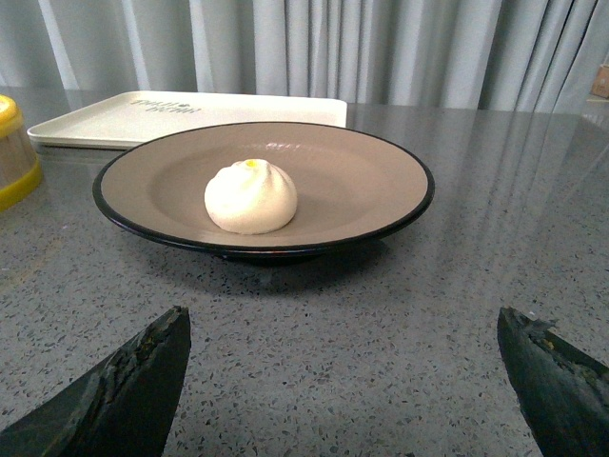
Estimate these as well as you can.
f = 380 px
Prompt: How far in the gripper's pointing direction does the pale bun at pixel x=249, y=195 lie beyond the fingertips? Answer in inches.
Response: Approx. 4.9 in.

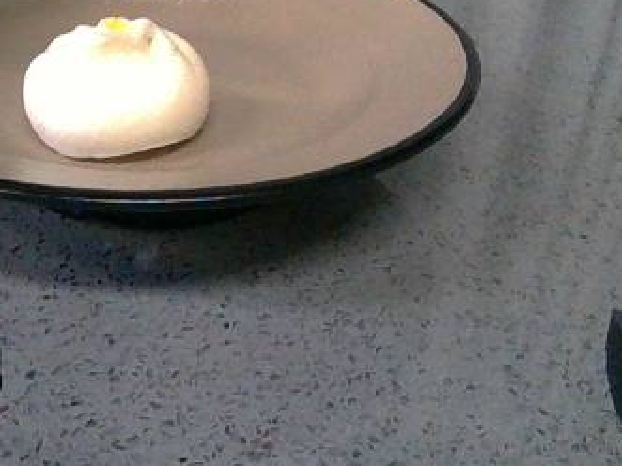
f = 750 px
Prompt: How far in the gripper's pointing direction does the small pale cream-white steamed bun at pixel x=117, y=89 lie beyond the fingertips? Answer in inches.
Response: Approx. 4.9 in.

